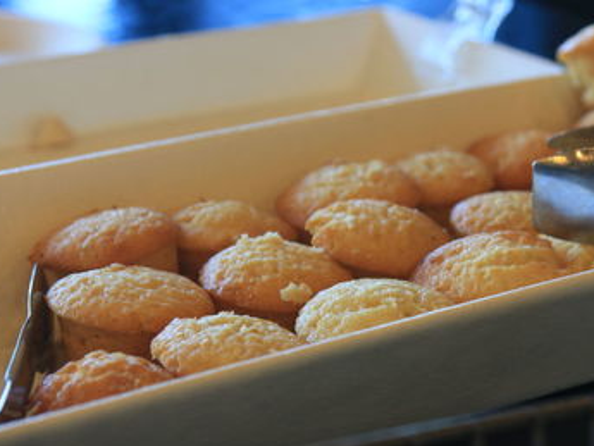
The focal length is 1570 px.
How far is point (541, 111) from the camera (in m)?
0.88
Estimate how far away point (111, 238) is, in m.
0.72
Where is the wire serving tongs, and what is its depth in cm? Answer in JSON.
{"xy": [16, 369], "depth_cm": 63.5}
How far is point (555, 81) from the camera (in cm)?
88.3
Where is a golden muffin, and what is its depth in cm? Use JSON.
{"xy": [121, 307], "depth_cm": 66.5}
